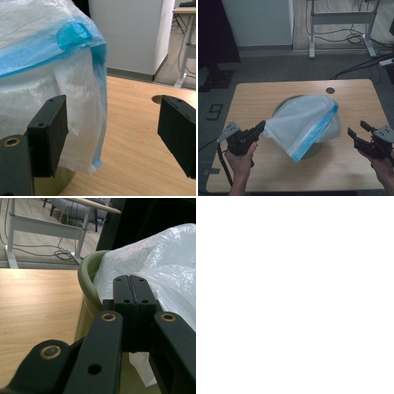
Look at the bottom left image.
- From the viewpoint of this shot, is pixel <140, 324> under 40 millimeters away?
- No
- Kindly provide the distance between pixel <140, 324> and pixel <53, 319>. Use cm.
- 34.0 centimeters
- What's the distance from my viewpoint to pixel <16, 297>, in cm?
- 42.9 centimeters
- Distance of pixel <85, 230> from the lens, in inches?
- 81.9 inches
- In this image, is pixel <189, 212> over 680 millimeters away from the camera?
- Yes
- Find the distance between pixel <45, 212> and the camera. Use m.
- 3.683 meters
